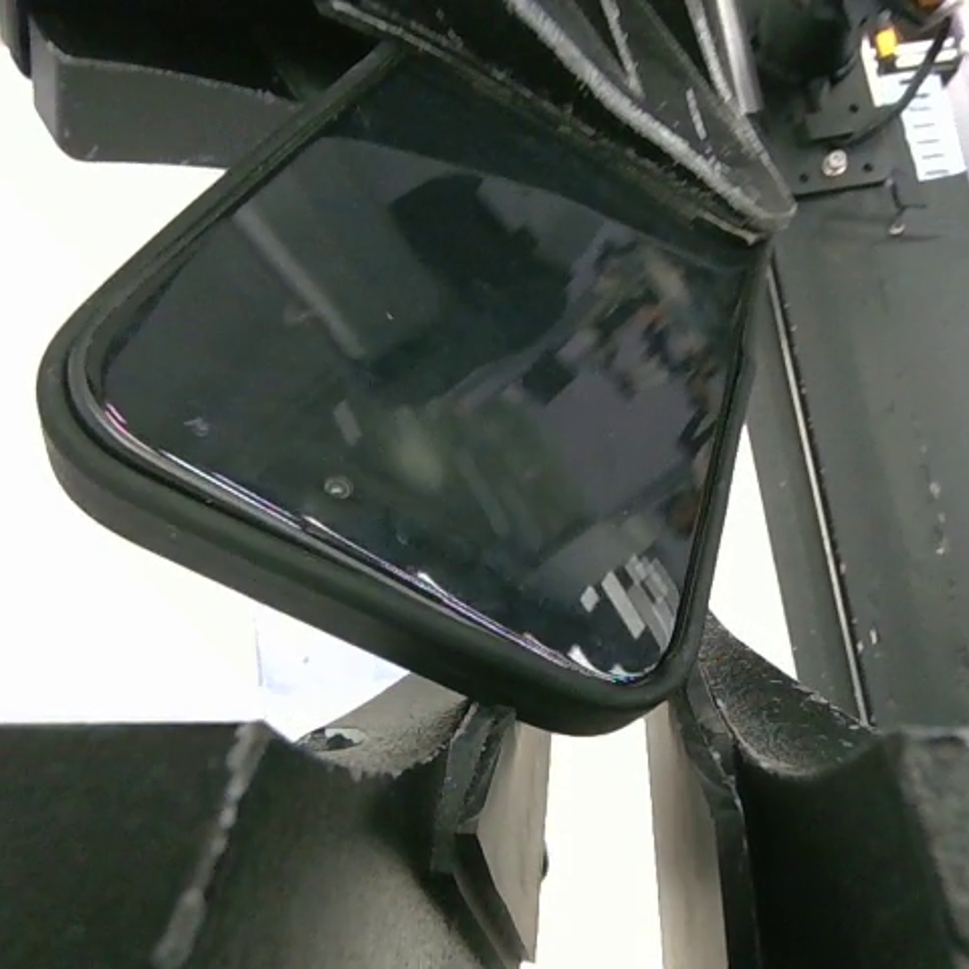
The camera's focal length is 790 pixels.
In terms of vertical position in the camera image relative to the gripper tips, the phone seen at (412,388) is further up.
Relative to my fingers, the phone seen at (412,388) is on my left.
